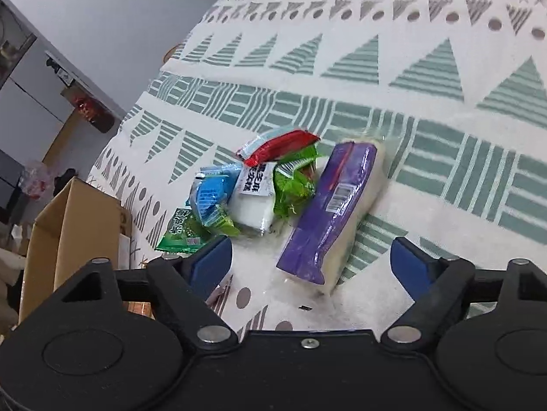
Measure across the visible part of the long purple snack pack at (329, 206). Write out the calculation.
True span: about 10.2 cm
Opposite edges: (299, 278), (356, 142)
Apparent span = sqrt((356 - 299)^2 + (278 - 142)^2) = 147 px
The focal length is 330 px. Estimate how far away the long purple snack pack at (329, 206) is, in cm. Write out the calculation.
Distance from the camera = focal length * true span / apparent span = 330 * 10.2 / 147 = 22.9 cm
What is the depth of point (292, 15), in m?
0.438
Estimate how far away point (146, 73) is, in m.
1.375
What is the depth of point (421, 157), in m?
0.231
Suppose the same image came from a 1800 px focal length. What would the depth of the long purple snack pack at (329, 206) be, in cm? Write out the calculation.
Distance from the camera = focal length * true span / apparent span = 1800 * 10.2 / 147 = 124.9 cm
